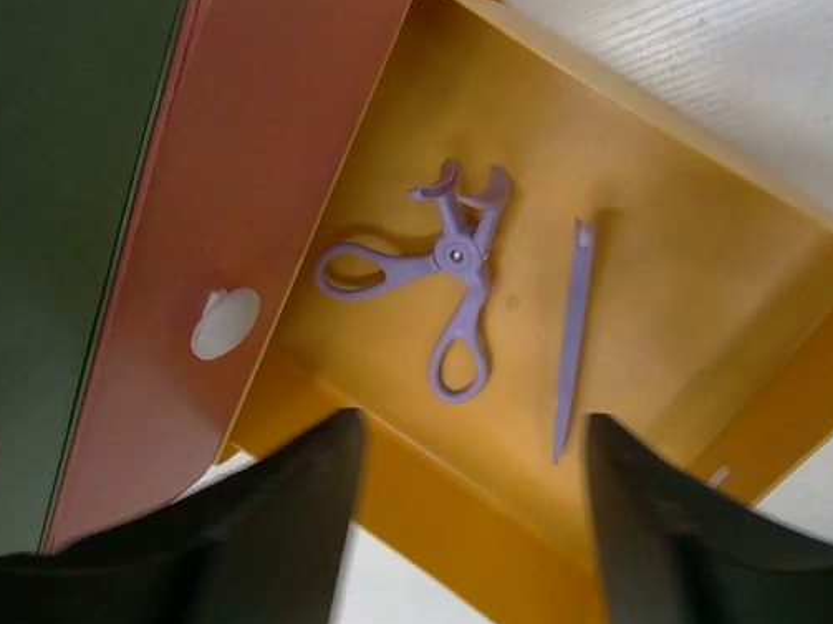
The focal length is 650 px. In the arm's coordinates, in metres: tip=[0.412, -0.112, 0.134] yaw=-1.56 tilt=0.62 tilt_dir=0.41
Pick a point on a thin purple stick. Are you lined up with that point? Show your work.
Thin purple stick: at (570, 340)
Where the gripper would land, going straight down: (562, 306)
Error right in the image ~ 0.004 m
Error up in the image ~ -0.013 m
Image right, in the arm's axes = (cos(yaw), sin(yaw)) = (cos(-1.56), sin(-1.56)) = (0.011, -1.000)
Image up, in the arm's axes = (-sin(yaw), cos(yaw)) = (1.000, 0.011)
Move = error right * image right + error up * image up = 0.004 * (0.011, -1.000) + (-0.013) * (1.000, 0.011) = (-0.013, -0.004) m
Goal = tip + move = (0.412, -0.112) + (-0.013, -0.004) = (0.399, -0.116) m
Distance to move = sqrt((-0.013)**2 + (-0.004)**2) = 0.014 m
Lined up (within 0.02 m)? 0.014 < 0.02, so yes
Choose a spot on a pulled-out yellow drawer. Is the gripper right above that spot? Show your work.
Pulled-out yellow drawer: at (472, 512)
Where the gripper would land, going straight down: (562, 306)
Error right in the image ~ -0.036 m
Error up in the image ~ -0.094 m
Image right, in the arm's axes = (cos(yaw), sin(yaw)) = (cos(-1.56), sin(-1.56)) = (0.011, -1.000)
Image up, in the arm's axes = (-sin(yaw), cos(yaw)) = (1.000, 0.011)
Move = error right * image right + error up * image up = -0.036 * (0.011, -1.000) + (-0.094) * (1.000, 0.011) = (-0.094, 0.035) m
Goal = tip + move = (0.412, -0.112) + (-0.094, 0.035) = (0.318, -0.077) m
Distance to move = sqrt((-0.094)**2 + 0.035**2) = 0.100 m
Lined up (within 0.02 m)? 0.100 >= 0.02, so no
